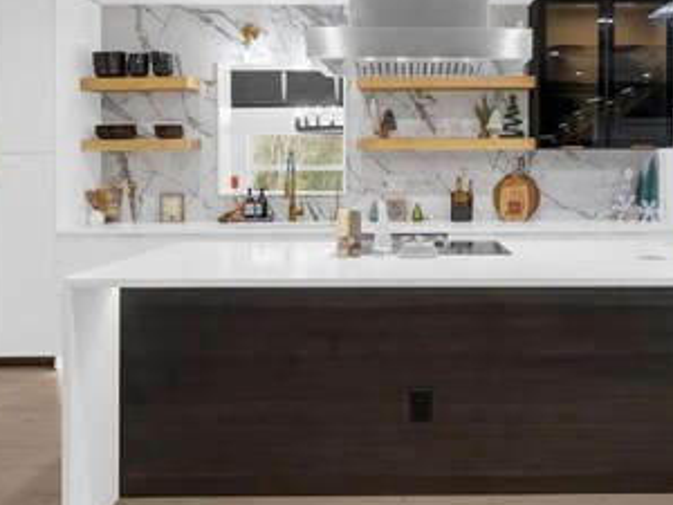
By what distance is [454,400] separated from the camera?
125 inches

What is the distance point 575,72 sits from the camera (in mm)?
5217

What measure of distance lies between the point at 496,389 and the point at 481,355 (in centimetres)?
14

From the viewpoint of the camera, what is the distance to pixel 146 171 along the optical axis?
6090 mm

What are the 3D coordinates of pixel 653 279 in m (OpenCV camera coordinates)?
(1.11, 0.09, 2.86)

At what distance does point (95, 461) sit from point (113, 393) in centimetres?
26

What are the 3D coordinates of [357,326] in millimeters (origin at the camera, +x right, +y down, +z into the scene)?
(86, 273, 3185)

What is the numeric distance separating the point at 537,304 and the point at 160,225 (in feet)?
10.5

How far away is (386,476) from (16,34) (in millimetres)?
3774

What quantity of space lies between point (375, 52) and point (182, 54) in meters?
2.93

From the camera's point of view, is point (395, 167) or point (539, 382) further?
point (395, 167)

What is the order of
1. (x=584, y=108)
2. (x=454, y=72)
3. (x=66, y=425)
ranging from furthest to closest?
(x=584, y=108), (x=454, y=72), (x=66, y=425)

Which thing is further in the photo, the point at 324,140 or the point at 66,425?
the point at 324,140

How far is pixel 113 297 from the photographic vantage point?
3.24m

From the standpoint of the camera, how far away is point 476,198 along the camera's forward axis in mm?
5874

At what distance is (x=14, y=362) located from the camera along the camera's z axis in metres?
5.59

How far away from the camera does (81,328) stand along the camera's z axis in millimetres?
2957

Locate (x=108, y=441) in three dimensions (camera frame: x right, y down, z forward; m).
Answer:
(-0.82, 0.68, 3.22)

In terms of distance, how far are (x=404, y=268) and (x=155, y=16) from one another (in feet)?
12.2

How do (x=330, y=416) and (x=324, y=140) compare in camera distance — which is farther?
(x=324, y=140)

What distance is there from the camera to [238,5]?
5944mm

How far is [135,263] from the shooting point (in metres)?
3.29

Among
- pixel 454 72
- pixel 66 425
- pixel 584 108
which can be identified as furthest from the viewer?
pixel 584 108
